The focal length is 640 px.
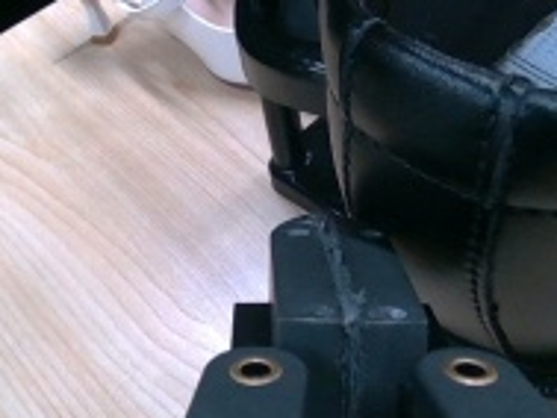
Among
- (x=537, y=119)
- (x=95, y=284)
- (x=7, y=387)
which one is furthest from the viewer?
(x=95, y=284)

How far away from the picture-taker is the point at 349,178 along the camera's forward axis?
0.111 m

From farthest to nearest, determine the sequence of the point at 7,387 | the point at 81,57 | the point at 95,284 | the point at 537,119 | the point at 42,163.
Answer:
the point at 81,57
the point at 42,163
the point at 95,284
the point at 7,387
the point at 537,119

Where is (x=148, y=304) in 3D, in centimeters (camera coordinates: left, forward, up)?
(6.0, 29.5, -4.5)

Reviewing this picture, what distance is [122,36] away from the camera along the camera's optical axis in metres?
0.444

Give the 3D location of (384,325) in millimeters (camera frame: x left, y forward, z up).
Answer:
(-13, 80, -15)

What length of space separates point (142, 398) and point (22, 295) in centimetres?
9.2

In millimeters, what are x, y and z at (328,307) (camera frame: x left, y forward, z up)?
(-6, 83, -13)

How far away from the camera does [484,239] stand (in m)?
0.088

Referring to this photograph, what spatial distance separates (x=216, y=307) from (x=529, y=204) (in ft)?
0.722

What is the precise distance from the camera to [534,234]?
0.276ft

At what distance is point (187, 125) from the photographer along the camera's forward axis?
1.220 feet

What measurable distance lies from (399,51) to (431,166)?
0.016 metres

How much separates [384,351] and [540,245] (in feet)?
0.085

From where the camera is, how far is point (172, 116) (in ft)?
1.245

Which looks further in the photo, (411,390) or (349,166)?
(349,166)

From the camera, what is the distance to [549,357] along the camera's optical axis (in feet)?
0.370

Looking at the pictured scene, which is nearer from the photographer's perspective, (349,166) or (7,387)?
(349,166)

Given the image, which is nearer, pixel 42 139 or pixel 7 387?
pixel 7 387

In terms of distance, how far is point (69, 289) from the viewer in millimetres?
310

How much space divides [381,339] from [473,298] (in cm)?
2.7

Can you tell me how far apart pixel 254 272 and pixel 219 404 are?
0.232 meters

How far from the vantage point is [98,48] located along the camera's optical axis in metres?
0.441
